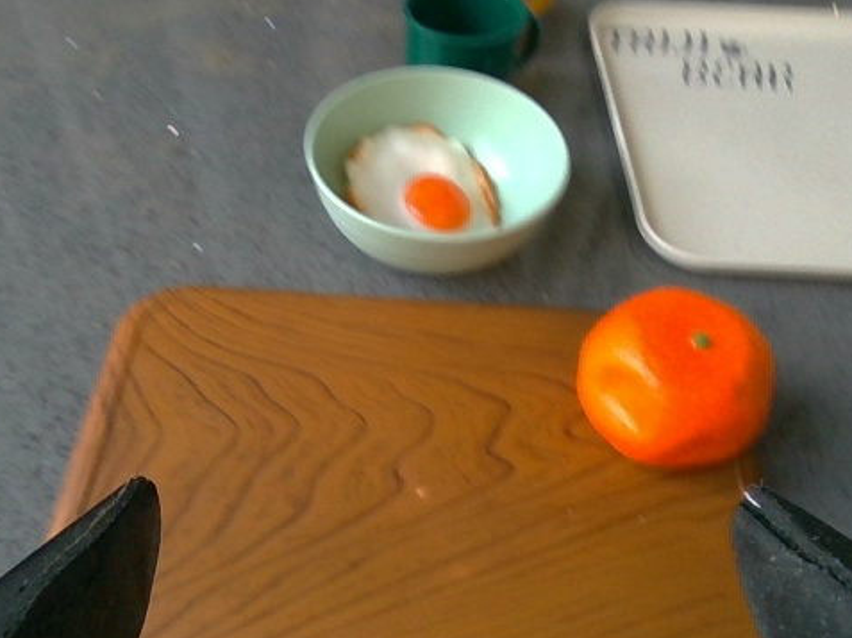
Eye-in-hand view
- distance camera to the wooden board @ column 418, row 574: 27.2 centimetres
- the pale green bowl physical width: 12.6 centimetres
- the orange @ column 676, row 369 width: 7.3 centimetres
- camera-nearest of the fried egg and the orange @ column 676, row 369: The orange
